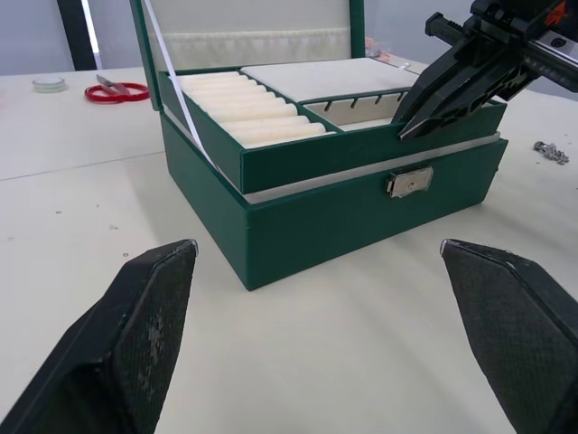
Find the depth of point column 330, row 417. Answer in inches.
6.0
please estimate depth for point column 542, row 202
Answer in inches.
12.4
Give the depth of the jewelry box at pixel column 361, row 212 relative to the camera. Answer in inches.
8.7
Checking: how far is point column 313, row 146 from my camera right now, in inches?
7.2
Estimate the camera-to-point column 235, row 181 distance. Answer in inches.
7.2
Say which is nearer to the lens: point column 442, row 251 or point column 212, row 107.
point column 442, row 251
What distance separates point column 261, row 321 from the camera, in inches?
7.7
